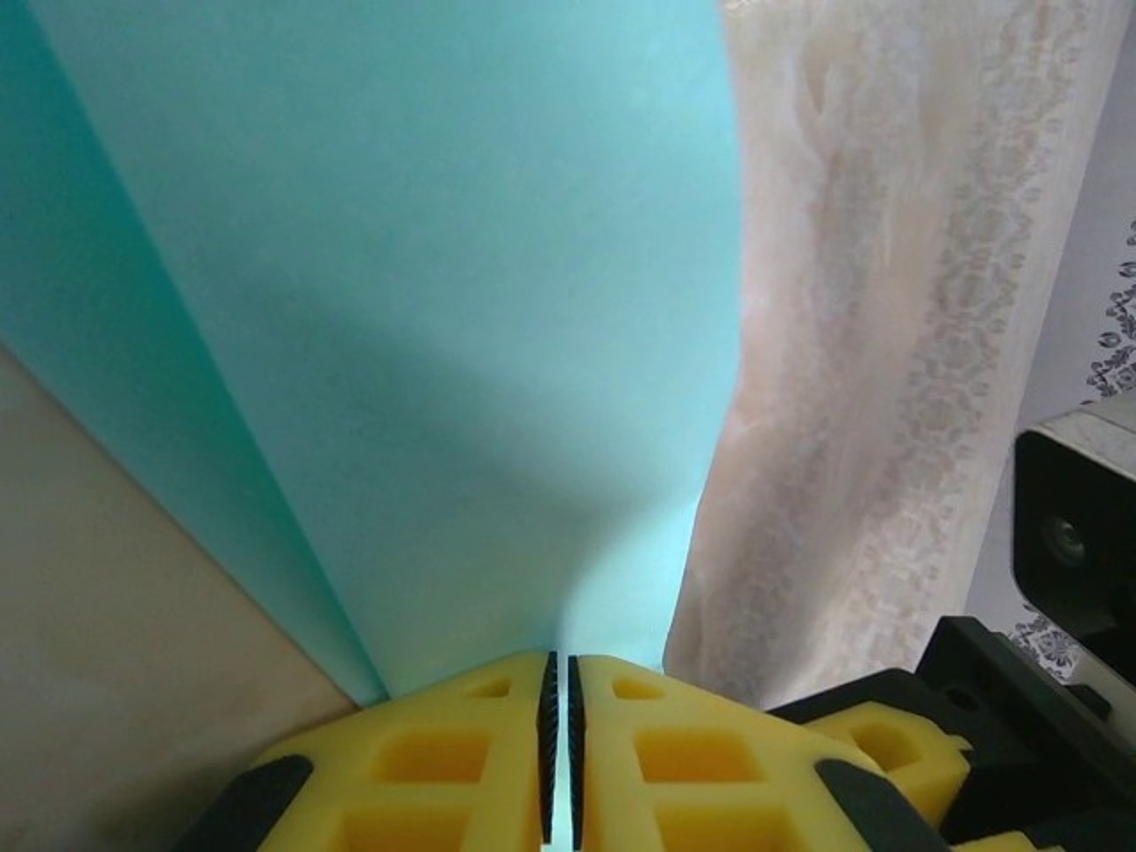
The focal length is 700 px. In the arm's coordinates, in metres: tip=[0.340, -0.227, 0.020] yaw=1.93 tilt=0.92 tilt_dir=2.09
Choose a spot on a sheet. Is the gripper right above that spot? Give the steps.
Sheet: at (446, 320)
Spot straight below the gripper: (527, 668)
Error right in the image ~ -0.013 m
Error up in the image ~ 0.051 m
Image right, in the arm's axes = (cos(yaw), sin(yaw)) = (cos(1.93), sin(1.93)) = (-0.352, 0.936)
Image up, in the arm's axes = (-sin(yaw), cos(yaw)) = (-0.936, -0.352)
Move = error right * image right + error up * image up = -0.013 * (-0.352, 0.936) + 0.051 * (-0.936, -0.352) = (-0.043, -0.030) m
Target = tip + move = (0.340, -0.227) + (-0.043, -0.030) = (0.297, -0.257) m
Distance to move = sqrt((-0.043)**2 + (-0.030)**2) = 0.052 m
Lined up (within 0.02 m)? 0.052 >= 0.02, so no
